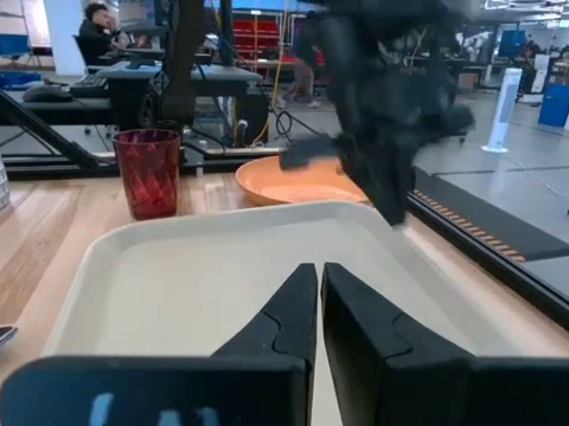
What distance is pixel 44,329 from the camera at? approx. 326 millimetres
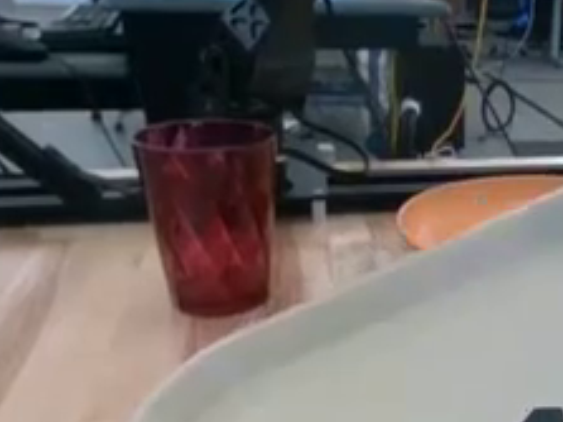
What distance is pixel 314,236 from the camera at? approx. 697 millimetres
